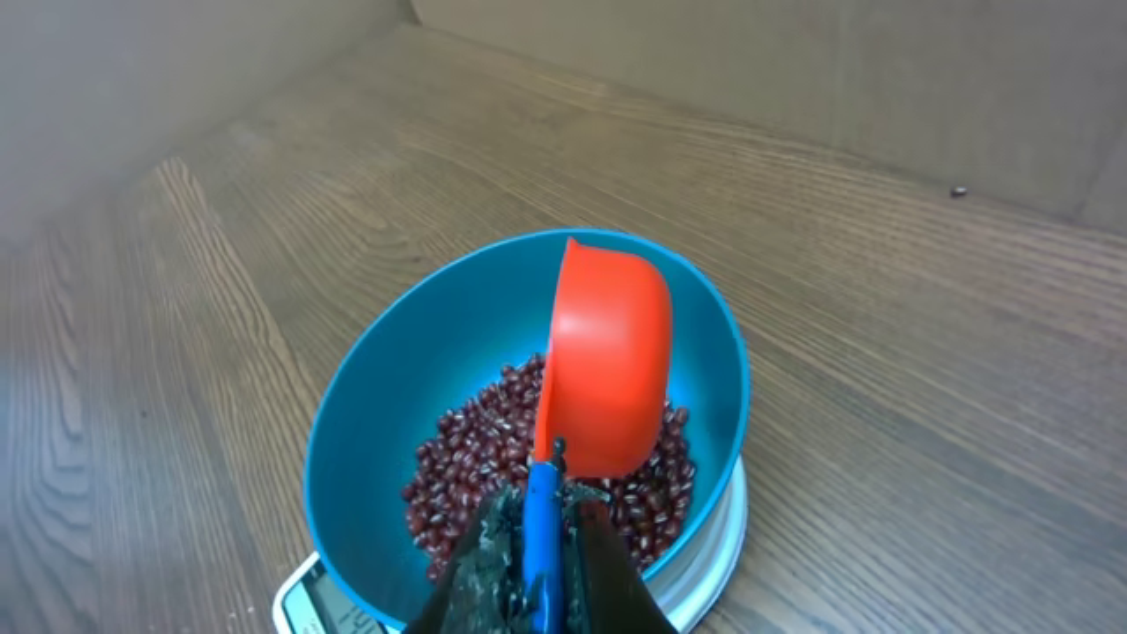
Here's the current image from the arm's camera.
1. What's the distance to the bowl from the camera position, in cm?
~28.0 cm
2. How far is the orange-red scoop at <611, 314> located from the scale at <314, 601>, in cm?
~23.1 cm
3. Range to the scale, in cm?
~27.2 cm
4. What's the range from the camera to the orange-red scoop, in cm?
~14.1 cm
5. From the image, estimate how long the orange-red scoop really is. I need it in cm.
~6.0 cm
